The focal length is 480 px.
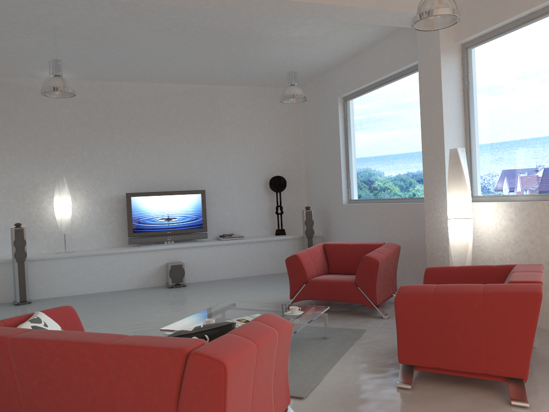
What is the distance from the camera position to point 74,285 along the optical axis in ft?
24.4

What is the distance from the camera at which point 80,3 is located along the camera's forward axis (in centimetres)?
499

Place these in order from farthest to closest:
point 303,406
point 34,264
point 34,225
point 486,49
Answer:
point 34,225
point 34,264
point 486,49
point 303,406

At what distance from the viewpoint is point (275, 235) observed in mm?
9006

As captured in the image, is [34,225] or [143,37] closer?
[143,37]

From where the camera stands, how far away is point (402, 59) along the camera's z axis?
631 cm

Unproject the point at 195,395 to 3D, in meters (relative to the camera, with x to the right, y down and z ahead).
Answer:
(-0.34, 0.81, 2.03)

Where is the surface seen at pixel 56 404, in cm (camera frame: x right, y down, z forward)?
(-107, 97, 232)

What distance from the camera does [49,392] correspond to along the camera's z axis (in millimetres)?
2319

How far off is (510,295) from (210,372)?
2.01 meters

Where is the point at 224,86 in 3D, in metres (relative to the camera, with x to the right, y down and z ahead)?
(-0.94, -2.23, 8.88)

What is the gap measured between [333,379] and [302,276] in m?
2.10

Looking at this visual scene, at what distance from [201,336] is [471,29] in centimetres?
451

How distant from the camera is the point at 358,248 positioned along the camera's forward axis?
594 cm

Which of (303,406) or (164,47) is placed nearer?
(303,406)

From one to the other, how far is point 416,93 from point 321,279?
2797 millimetres

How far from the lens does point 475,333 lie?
3120mm

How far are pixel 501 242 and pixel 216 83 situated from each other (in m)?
5.73

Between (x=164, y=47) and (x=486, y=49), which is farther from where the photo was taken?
(x=164, y=47)

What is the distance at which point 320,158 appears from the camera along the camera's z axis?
28.8ft

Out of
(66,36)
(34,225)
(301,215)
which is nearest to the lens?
(66,36)

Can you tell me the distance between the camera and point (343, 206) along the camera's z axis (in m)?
8.02

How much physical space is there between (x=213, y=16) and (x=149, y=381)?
4.55 m
